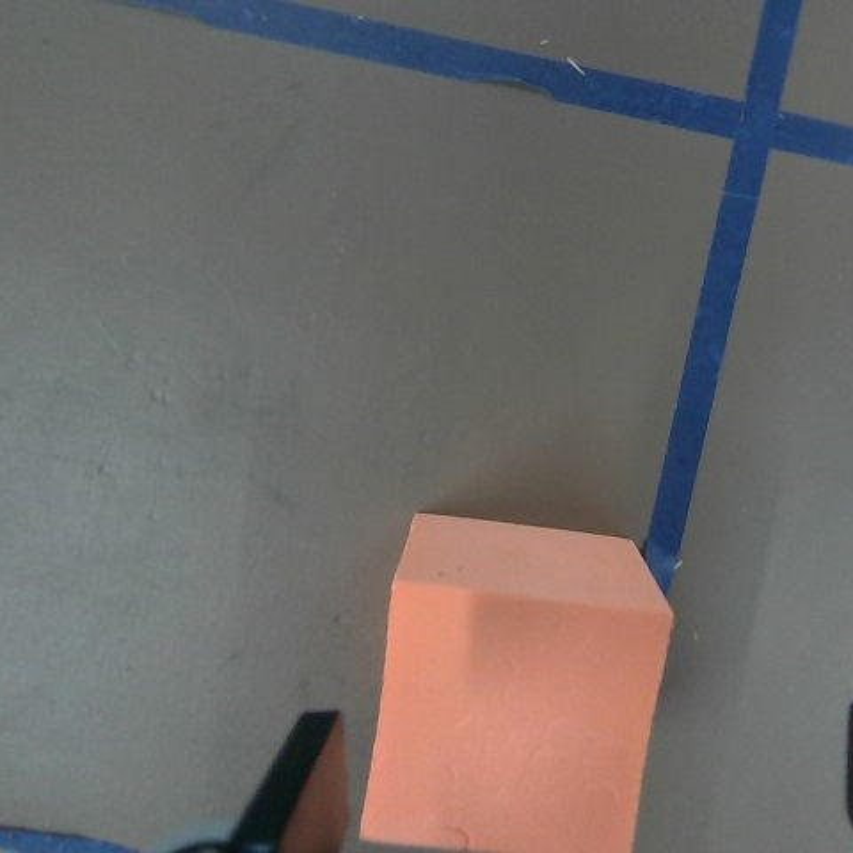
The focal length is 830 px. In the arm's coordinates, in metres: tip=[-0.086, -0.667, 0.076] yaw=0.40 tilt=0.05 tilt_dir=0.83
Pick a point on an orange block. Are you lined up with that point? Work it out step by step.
Orange block: at (518, 685)
Spot straight below the gripper: (583, 695)
Error right in the image ≈ -0.014 m
Error up in the image ≈ 0.002 m
Image right, in the arm's axes = (cos(yaw), sin(yaw)) = (cos(0.40), sin(0.40)) = (0.921, 0.389)
Image up, in the arm's axes = (-sin(yaw), cos(yaw)) = (-0.389, 0.921)
Move = error right * image right + error up * image up = -0.014 * (0.921, 0.389) + 0.002 * (-0.389, 0.921) = (-0.014, -0.004) m
New position = tip + move = (-0.086, -0.667) + (-0.014, -0.004) = (-0.100, -0.671) m
Distance to move = sqrt((-0.014)^2 + (-0.004)^2) = 0.015 m
Lined up (within 0.02 m)? 0.015 < 0.02, so yes
